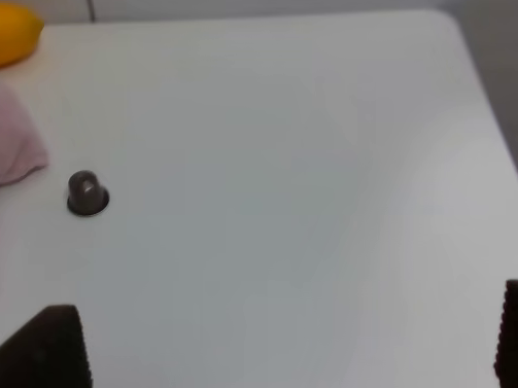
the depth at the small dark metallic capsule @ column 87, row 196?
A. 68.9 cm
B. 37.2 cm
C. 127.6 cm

B

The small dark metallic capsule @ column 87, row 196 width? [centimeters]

2.3 cm

